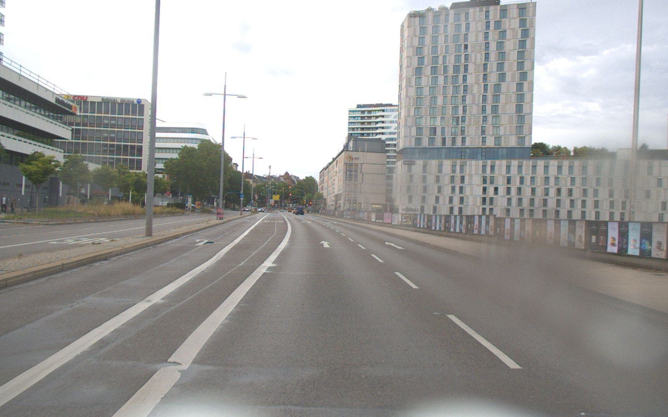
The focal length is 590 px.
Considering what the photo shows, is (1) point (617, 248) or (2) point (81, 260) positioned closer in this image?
(2) point (81, 260)

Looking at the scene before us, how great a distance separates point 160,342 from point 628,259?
45.6 feet

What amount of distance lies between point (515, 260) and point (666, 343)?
10622mm

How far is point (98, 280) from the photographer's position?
12614mm

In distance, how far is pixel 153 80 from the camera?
26.2 metres

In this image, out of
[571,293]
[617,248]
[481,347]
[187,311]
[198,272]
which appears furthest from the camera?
[617,248]

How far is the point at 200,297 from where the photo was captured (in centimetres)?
1066

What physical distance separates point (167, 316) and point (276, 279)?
4849 mm

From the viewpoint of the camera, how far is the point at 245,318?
857cm

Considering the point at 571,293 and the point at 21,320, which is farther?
the point at 571,293

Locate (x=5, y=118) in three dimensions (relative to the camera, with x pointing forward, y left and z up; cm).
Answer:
(7777, 4300, 1130)

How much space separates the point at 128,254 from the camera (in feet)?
63.4

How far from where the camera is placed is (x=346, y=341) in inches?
285

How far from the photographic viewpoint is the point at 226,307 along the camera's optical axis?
9.48 meters

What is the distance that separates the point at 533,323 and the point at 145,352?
540 cm

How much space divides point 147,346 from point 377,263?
39.8 feet

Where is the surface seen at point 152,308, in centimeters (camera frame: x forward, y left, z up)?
(936, 286, -150)

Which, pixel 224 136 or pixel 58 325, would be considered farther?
pixel 224 136

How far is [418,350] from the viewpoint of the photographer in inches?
268

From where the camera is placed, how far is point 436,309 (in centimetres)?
966

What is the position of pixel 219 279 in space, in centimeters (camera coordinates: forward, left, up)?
(1344, 261, -153)

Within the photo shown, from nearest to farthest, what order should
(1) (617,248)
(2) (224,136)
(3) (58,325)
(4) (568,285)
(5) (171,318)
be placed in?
(3) (58,325), (5) (171,318), (4) (568,285), (1) (617,248), (2) (224,136)

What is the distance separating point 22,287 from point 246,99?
5164 centimetres
